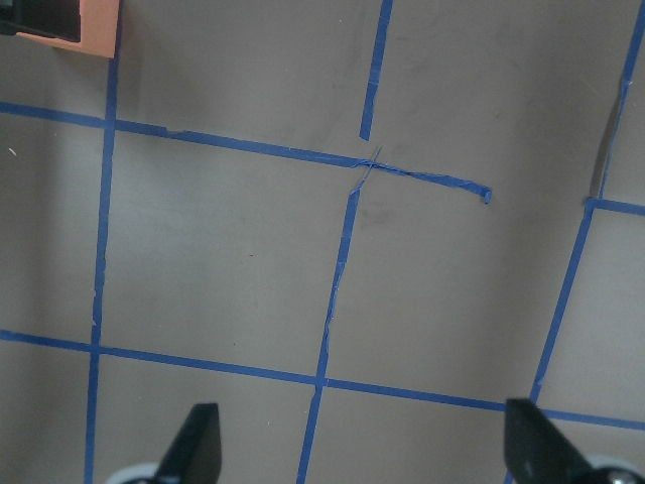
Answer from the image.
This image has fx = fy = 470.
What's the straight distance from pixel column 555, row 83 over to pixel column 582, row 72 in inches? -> 1in
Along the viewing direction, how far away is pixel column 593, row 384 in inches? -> 20in
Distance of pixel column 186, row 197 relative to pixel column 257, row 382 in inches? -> 8in
